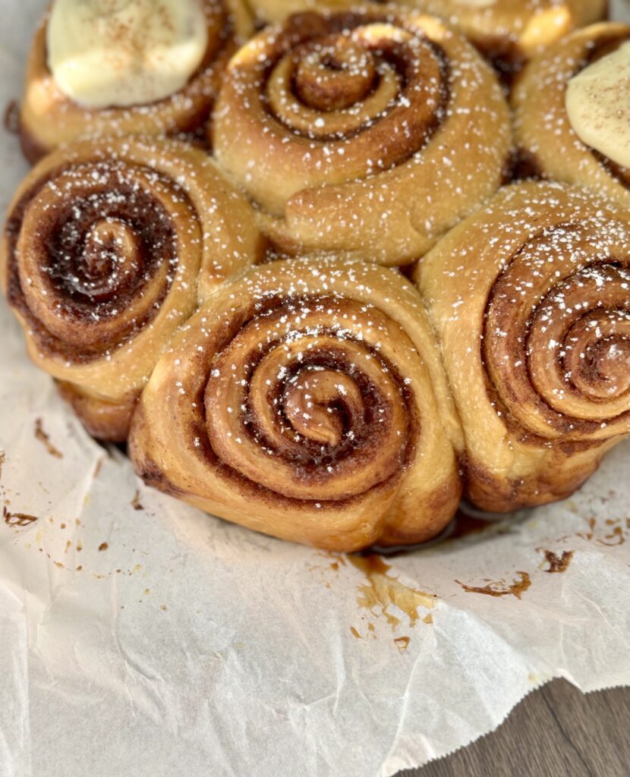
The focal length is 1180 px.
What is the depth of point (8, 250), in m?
0.369
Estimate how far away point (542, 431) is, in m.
0.334
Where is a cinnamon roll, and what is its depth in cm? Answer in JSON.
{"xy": [306, 409], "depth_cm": 32.1}
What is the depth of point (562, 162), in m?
0.359
